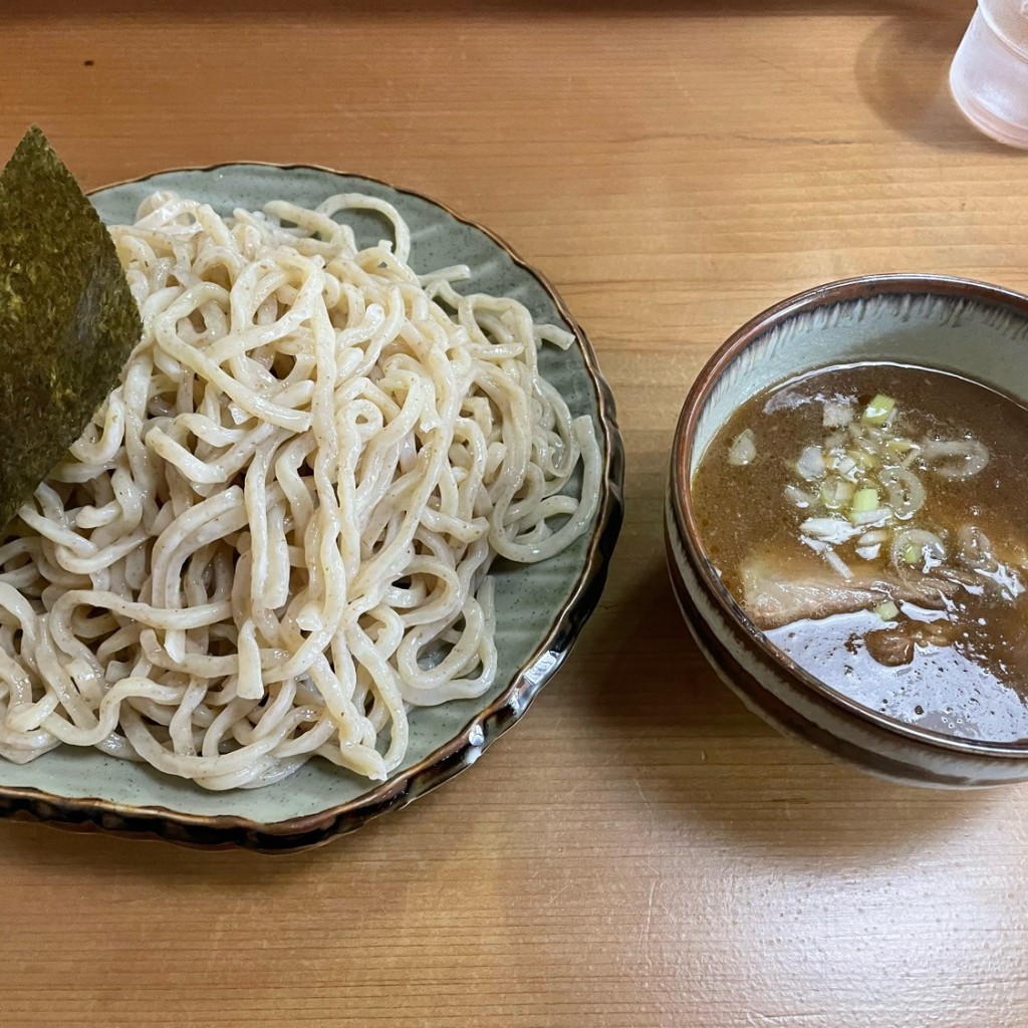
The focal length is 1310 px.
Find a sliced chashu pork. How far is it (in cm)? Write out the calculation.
Location: (826, 589)
Endpoints: (742, 587), (956, 589)
Span in the image = sqrt((956 - 742)^2 + (589 - 587)^2) = 214 px
True span ≈ 6.3 cm
Depth = focal length * true span / span in the image = 1310 * 6.3 / 214 = 38.6 cm
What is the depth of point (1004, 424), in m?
0.417
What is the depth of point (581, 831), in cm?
40.8
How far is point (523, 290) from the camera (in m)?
0.490
